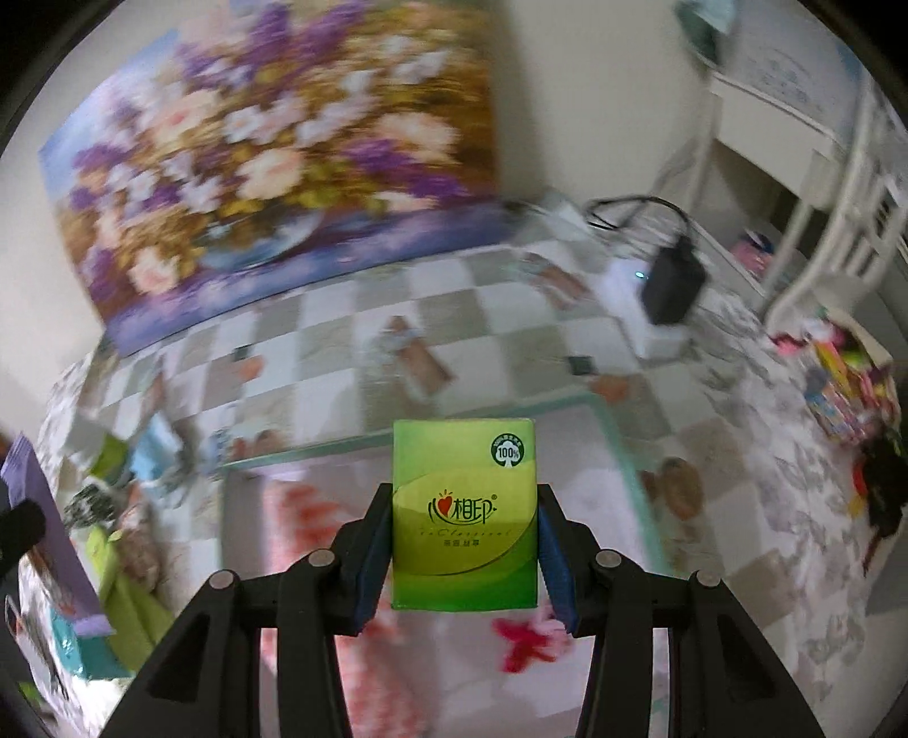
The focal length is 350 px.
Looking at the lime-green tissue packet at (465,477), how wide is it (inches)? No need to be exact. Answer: I'd estimate 2 in.
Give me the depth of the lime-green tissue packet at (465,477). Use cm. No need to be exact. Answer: The camera is 11 cm from the lime-green tissue packet at (465,477).
